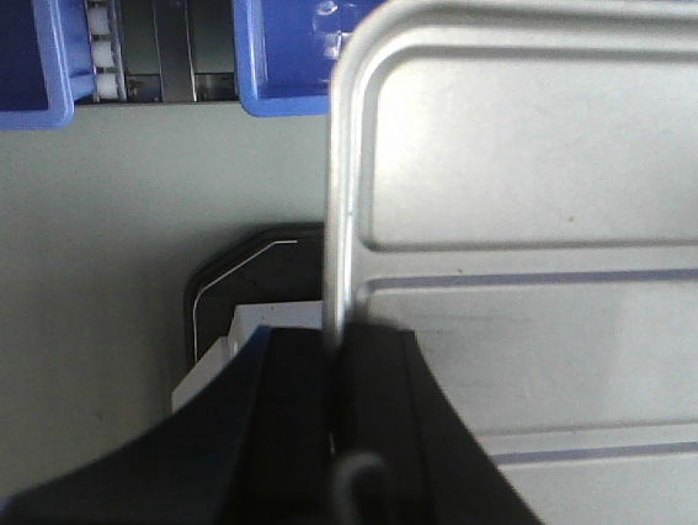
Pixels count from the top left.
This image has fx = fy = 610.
Q1. From the camera, how far is the tray @ (532, 181) (cm)? Number only.
A1. 13.5

Q2. From the camera, how far is the surface at (335, 322) (cm)? Number only.
A2. 12.1

Q3. Can you tell how far the surface at (145, 213) is from the camera (cm)? Number only.
A3. 90.4

Q4. Say which is more distant from the camera: the surface at (337, 350) or the surface at (499, 450).
A4. surface at (499, 450)

Q5. distance camera the surface at (659, 454)
(Unit: cm) Number only.
A5. 16.9

Q6. What's the depth to the surface at (48, 476) (cm)? Number only.
A6. 103.9

